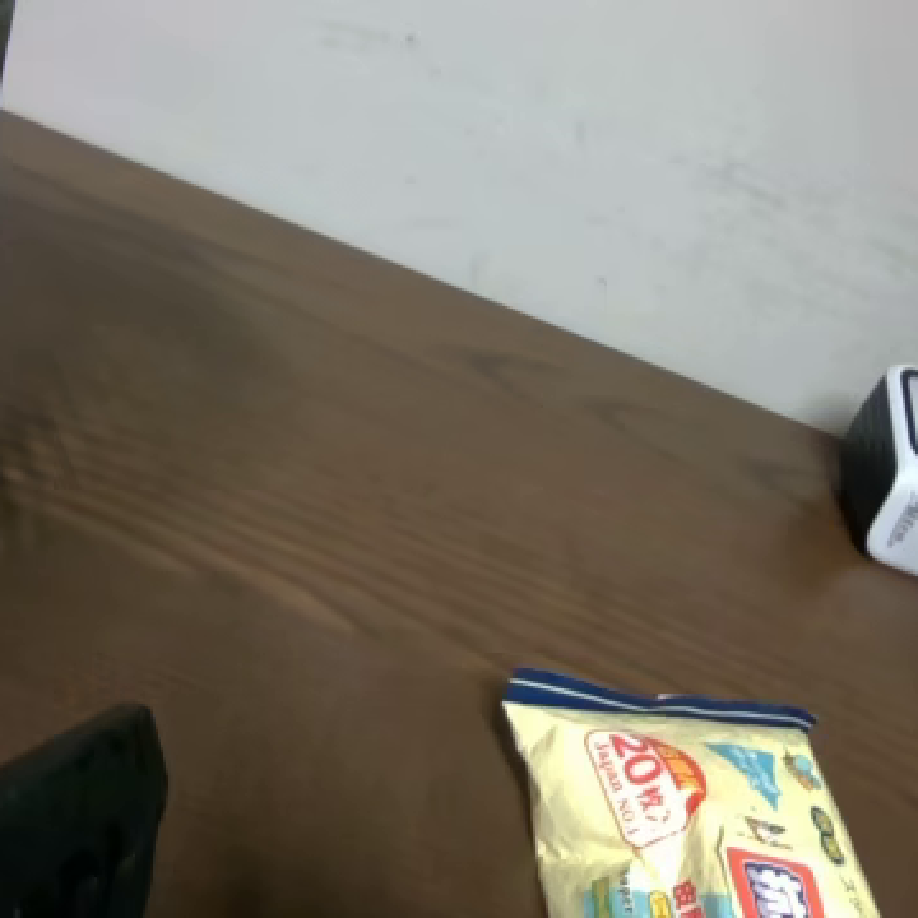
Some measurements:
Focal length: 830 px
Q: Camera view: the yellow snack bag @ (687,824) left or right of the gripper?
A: Looks like right.
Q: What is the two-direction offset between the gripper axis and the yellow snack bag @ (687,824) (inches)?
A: It's 1.7 inches to the right and 5.5 inches down.
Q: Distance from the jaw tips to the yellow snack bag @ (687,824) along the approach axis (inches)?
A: 4.2 inches along the approach axis.
